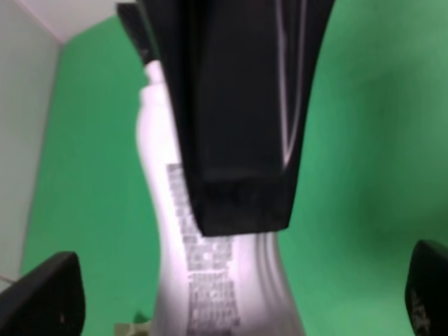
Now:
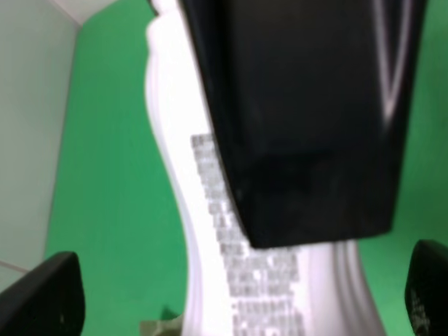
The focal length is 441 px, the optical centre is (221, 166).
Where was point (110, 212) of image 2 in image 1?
[98, 222]
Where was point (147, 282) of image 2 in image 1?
[133, 288]
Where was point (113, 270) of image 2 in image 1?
[100, 278]
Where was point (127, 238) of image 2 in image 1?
[115, 247]
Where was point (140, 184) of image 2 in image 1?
[129, 197]
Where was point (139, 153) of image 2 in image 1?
[129, 169]
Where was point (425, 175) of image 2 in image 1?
[383, 194]
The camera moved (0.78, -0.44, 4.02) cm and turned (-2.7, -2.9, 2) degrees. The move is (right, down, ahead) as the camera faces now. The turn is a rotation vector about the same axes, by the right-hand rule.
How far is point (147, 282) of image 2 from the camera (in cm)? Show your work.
Same point in image 1: (133, 288)
Lens distortion: small
With the camera's turn undone = (133, 288) rotated by (2.7, 2.9, -2) degrees = (161, 268)
Disparity in x = 161 − 147 = 14 px
Pixels from centre = 161 − 221 = -60 px
Depth = (focal length × move right − pixels from centre × move ahead) ÷ disparity = (441 × 0.78 − (-60) × 4.02) ÷ 14 = (343.98 − (-241.2)) ÷ 14 = 585.18 ÷ 14 = 41.8 cm
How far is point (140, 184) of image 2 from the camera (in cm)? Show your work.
Same point in image 1: (129, 197)
Lens distortion: small
With the camera's turn undone = (129, 197) rotated by (2.7, 2.9, -2) degrees = (153, 179)
Disparity in x = 153 − 140 = 13 px
Pixels from centre = 153 − 221 = -68 px
Depth = (focal length × move right − pixels from centre × move ahead) ÷ disparity = (441 × 0.78 − (-68) × 4.02) ÷ 13 = (343.98 − (-273.36)) ÷ 13 = 617.34 ÷ 13 = 47.5 cm
